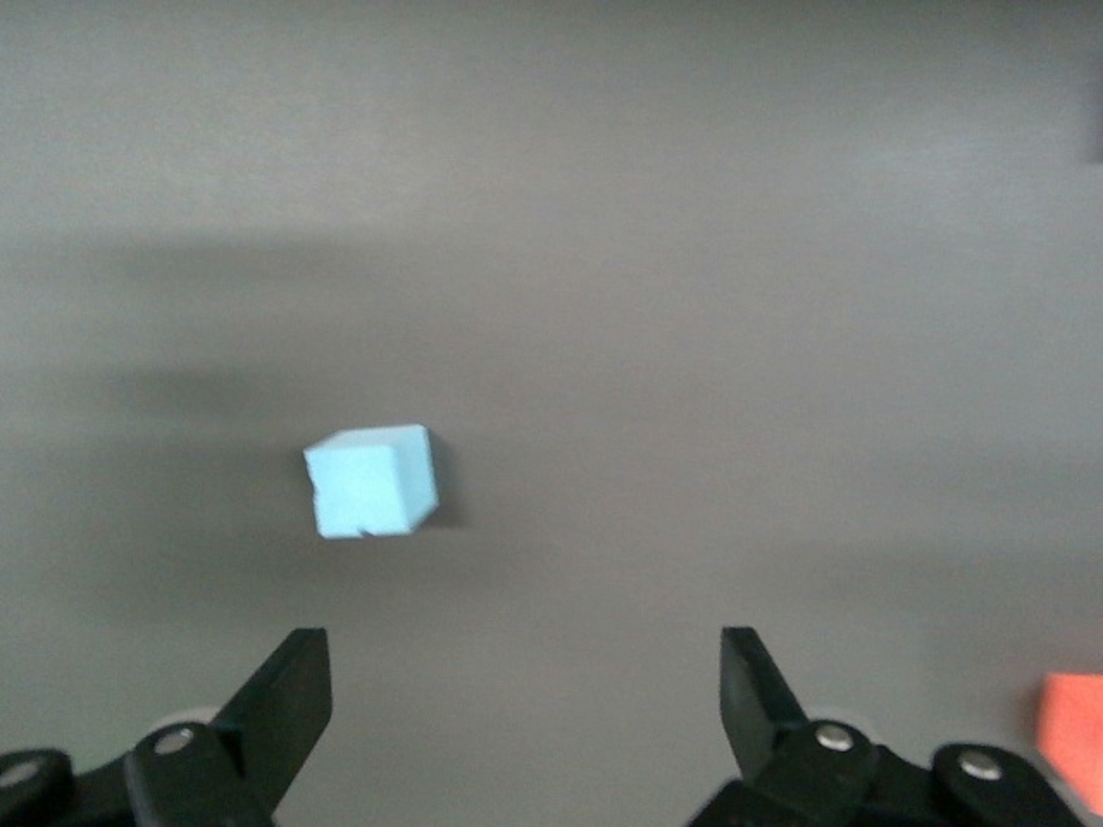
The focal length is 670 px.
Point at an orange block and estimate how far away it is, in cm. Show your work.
Location: (1072, 736)
Opposite edges: (1069, 674), (1069, 786)
Size in the image = 786 - 674 = 112 px
Physical size ≈ 7.1 cm
Distance = focal length · physical size / size in the image = 670 · 7.1 / 112 = 42.5 cm
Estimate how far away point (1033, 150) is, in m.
0.403
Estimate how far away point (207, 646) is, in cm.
53.2
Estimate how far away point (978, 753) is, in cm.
9.7
